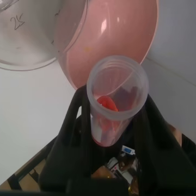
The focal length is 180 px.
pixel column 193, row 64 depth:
0.339 metres.
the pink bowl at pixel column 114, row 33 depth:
0.274 metres.
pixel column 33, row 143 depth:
0.340 metres.
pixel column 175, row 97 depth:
0.481 metres.
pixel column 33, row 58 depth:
0.234 metres.
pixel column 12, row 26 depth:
0.194 metres.
